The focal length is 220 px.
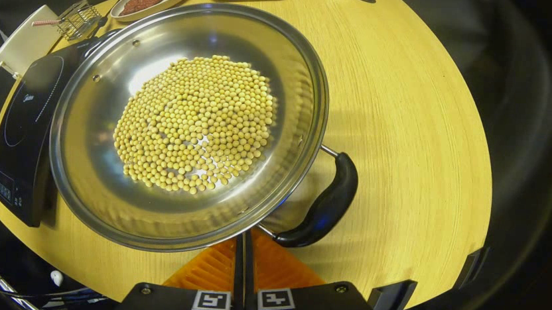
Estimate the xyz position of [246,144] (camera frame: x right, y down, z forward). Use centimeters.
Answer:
(-2.6, -1.1, 19.0)

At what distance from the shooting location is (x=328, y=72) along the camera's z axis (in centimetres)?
24.8

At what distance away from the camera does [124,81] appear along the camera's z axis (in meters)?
0.196

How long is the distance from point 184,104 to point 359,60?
0.786ft

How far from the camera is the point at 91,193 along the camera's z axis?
14.1cm

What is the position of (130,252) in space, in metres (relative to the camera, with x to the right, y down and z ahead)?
(-0.158, 0.130, 0.176)

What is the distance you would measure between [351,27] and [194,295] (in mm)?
406

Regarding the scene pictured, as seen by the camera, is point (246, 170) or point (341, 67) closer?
point (246, 170)

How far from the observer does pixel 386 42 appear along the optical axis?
27.1 cm

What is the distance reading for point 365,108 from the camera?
230mm

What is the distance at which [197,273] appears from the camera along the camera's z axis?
0.088 metres

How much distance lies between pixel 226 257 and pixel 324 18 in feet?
1.276

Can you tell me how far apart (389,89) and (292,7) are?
237 millimetres

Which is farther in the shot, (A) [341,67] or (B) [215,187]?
(A) [341,67]

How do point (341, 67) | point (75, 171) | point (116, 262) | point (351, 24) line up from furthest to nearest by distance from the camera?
1. point (351, 24)
2. point (341, 67)
3. point (116, 262)
4. point (75, 171)

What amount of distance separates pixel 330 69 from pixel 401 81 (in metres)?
0.107

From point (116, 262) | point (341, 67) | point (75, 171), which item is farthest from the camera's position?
point (341, 67)

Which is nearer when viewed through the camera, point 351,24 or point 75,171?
point 75,171

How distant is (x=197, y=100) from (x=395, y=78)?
0.855ft

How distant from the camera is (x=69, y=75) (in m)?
0.186

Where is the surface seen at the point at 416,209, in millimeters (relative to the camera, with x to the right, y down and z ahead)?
(161, 69, 193)

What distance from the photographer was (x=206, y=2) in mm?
305

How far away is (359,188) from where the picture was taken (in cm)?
20.2
